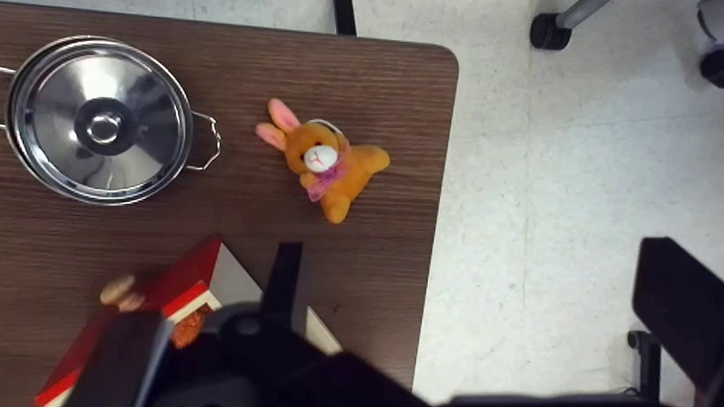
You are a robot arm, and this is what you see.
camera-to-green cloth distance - can't see any green cloth
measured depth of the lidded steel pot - 14.0 inches
